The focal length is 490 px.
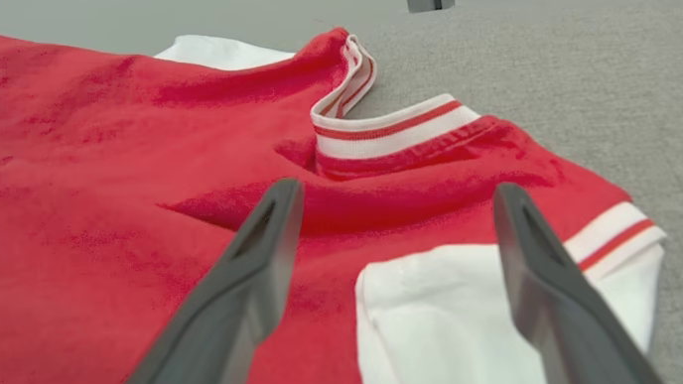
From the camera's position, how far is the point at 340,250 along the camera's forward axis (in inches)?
7.16

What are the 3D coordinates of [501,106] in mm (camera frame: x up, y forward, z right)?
(40, 220, 75)

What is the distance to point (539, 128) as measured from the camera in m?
0.202

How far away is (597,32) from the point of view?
0.255 meters

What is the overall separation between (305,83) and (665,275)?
197mm

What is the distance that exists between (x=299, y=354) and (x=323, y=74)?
0.543 feet

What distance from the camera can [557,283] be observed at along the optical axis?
2.99 inches

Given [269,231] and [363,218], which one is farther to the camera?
[363,218]

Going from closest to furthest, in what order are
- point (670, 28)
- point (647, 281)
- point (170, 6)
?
point (647, 281) → point (670, 28) → point (170, 6)

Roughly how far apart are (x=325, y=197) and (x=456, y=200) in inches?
1.95

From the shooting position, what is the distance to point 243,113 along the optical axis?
0.264 m

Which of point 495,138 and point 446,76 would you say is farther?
point 446,76

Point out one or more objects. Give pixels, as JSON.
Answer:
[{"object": "garment", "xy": [18, 214]}]

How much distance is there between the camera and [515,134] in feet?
0.596

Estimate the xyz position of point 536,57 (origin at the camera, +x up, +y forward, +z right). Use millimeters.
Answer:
(73, 248, 105)

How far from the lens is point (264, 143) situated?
0.755ft

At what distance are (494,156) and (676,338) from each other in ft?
0.282

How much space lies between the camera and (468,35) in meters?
0.294
